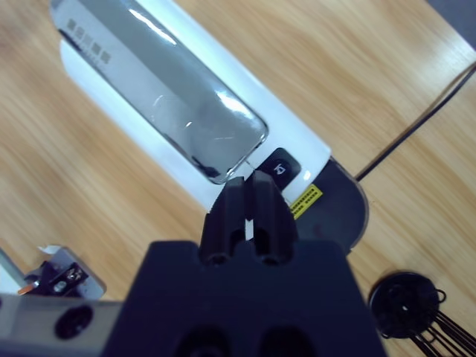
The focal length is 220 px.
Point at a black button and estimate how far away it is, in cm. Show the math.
Location: (283, 167)
Edge pixels: (269, 157), (291, 179)
Apparent size = sqrt((291 - 269)**2 + (179 - 157)**2) = 31 px
Actual size ~ 1.9 cm
Distance = focal length * actual size / apparent size = 220 * 1.9 / 31 = 13.5 cm
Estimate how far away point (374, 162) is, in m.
0.34
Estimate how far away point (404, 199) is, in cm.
34.1
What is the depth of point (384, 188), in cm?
34.2
